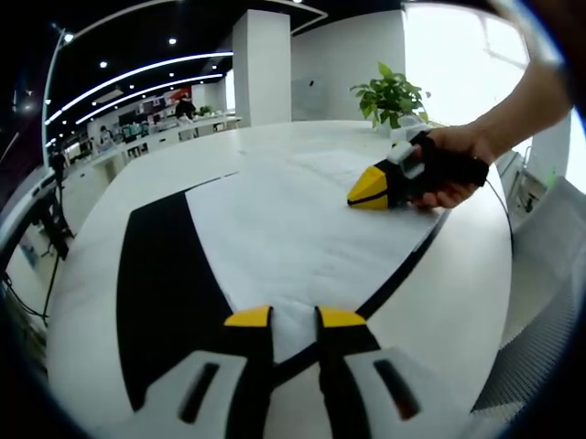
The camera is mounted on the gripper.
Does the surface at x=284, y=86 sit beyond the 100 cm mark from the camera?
Yes.

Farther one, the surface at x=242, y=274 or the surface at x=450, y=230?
surface at x=450, y=230

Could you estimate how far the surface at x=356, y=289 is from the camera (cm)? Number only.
13.2

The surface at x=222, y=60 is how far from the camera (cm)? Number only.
424.9

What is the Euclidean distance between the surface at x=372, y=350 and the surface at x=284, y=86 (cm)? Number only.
323.1

